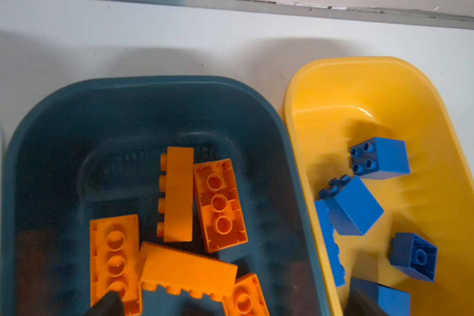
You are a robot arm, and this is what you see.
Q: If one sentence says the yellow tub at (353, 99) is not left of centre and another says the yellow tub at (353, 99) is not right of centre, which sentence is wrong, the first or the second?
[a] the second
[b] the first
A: [a]
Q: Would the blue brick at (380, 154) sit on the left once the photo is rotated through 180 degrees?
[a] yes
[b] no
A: [a]
